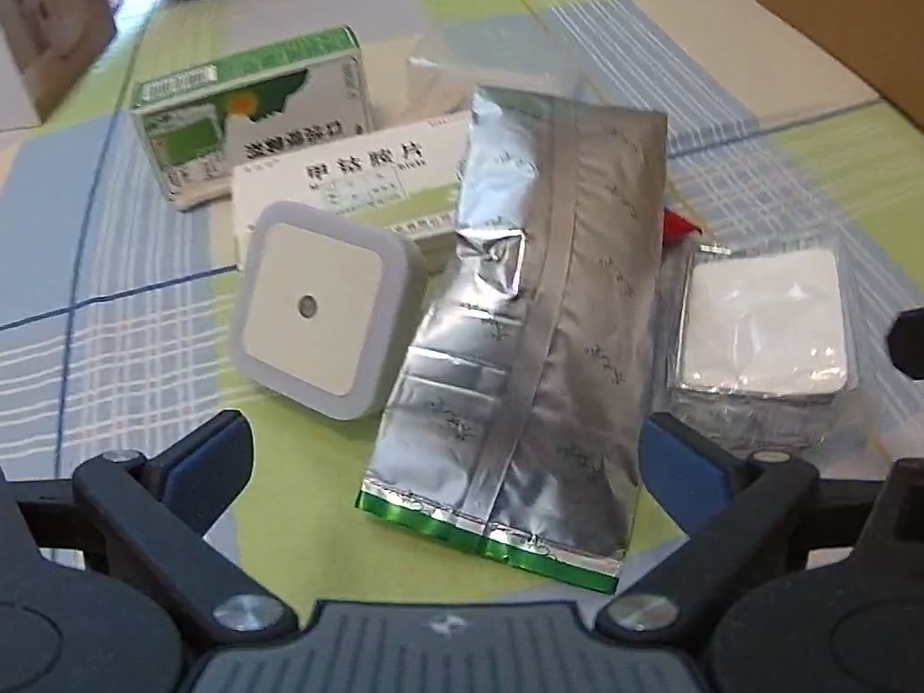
The breadth of the silver foil pouch is about 7 centimetres.
Looking through the camera, the checked tablecloth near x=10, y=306 is about 28 centimetres away.
The z-distance from the camera to the square night light is 22 centimetres.
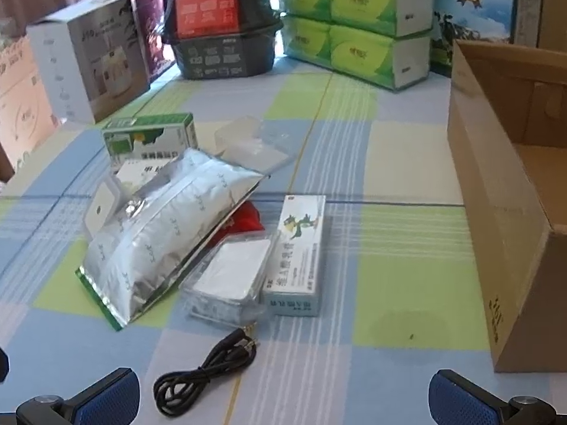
Looking through the camera, the foil pouch is about 36 centimetres away.
The z-distance from the camera to the long carton is 35 centimetres.
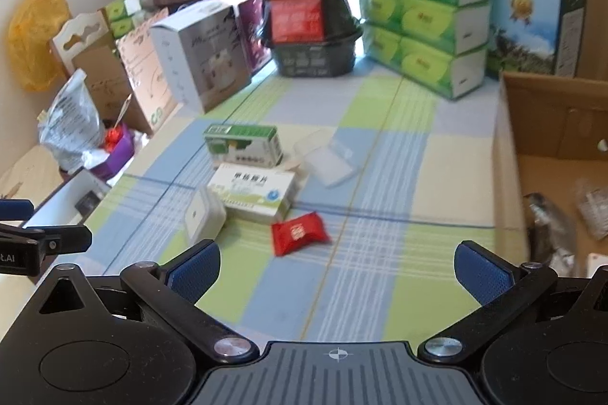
Looking through the camera, the red sachet is about 41 centimetres away.
